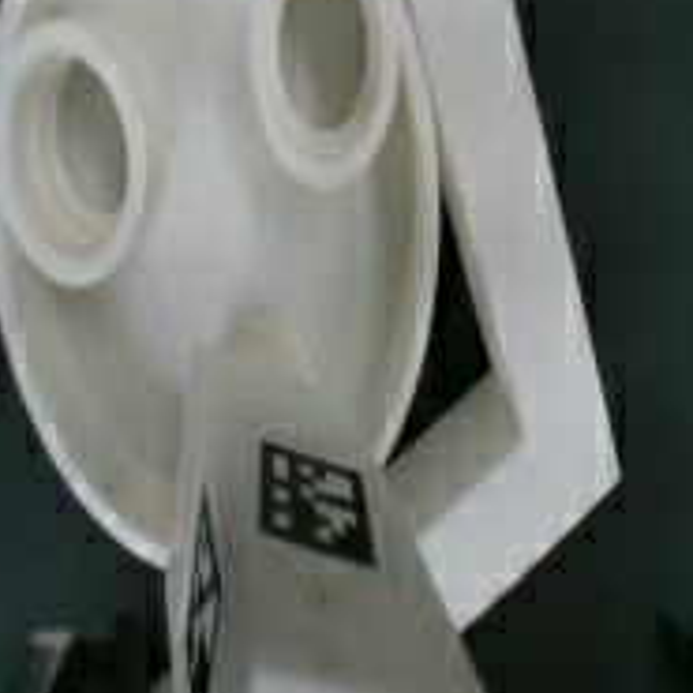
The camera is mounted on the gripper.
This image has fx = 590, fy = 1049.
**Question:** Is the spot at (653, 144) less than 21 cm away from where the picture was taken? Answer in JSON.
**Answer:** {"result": true}

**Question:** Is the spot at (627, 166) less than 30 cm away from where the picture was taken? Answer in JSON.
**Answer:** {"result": true}

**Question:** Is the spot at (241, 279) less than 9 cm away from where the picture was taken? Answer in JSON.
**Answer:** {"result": false}

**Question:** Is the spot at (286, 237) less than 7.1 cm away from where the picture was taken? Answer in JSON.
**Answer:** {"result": false}

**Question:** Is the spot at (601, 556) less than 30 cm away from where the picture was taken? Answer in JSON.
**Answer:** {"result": true}

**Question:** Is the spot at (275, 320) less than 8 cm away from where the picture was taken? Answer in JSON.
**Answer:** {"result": false}

